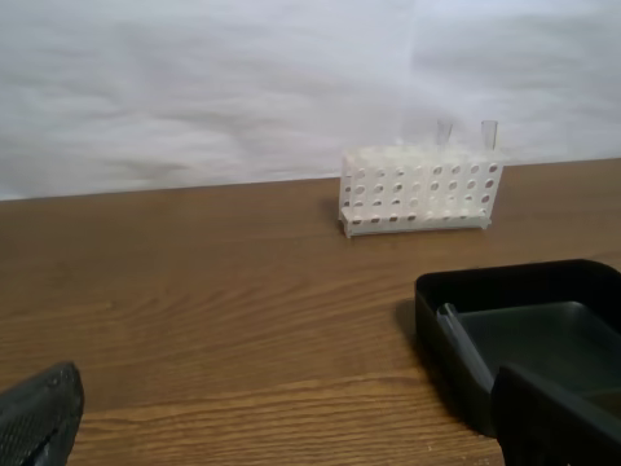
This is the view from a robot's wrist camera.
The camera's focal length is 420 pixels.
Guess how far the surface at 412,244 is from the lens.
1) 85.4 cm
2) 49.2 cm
2) 49.2 cm
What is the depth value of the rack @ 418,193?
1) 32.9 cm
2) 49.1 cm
2) 49.1 cm
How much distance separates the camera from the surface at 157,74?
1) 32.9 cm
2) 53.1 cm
2) 53.1 cm
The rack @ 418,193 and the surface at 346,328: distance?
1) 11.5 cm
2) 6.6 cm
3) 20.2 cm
3) 20.2 cm
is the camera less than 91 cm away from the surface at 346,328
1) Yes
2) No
1) Yes
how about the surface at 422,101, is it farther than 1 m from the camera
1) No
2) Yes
1) No
